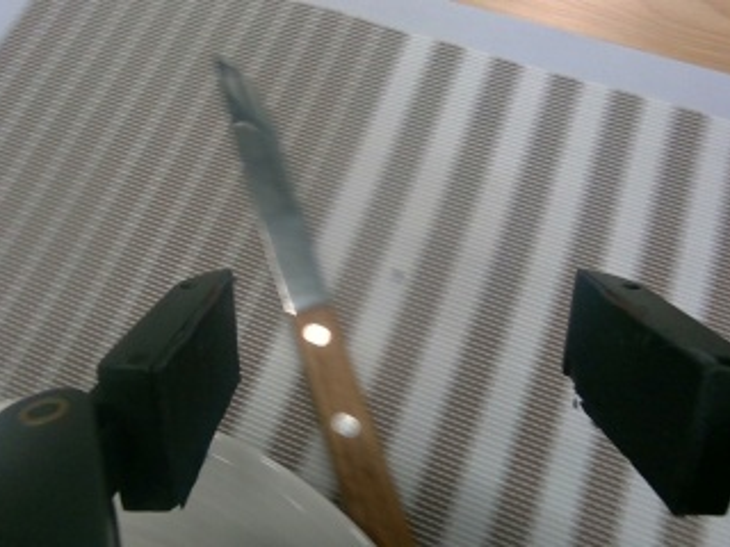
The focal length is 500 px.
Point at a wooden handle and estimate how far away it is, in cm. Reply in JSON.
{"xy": [370, 495], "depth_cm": 14.4}
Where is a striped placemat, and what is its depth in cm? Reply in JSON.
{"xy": [493, 176], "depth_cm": 17.3}
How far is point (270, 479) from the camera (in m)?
0.114
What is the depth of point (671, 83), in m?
0.183
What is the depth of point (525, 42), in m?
0.190
